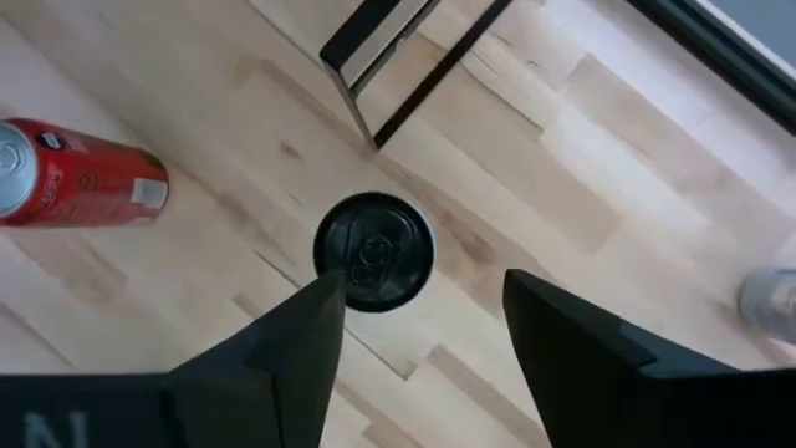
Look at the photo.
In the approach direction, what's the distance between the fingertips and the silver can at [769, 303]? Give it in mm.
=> about 161 millimeters
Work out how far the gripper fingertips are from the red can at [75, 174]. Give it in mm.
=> about 243 millimeters
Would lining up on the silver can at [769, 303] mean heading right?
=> yes
